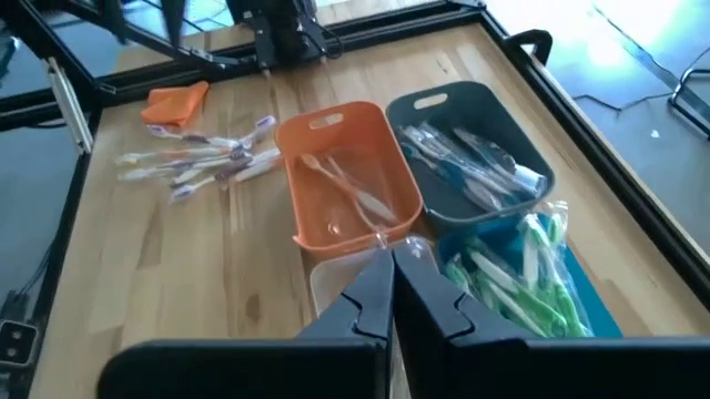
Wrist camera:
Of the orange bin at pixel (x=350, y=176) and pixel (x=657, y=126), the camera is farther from pixel (x=657, y=126).
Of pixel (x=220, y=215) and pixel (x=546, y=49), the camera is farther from pixel (x=546, y=49).
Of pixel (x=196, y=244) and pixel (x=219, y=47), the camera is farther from pixel (x=219, y=47).
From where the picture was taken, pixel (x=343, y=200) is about 47.5 centimetres away.
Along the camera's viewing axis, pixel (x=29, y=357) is 39.9 centimetres out.
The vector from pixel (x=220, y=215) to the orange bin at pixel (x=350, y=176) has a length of 18.9 centimetres.
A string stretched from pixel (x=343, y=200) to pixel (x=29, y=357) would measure 39.8 centimetres.
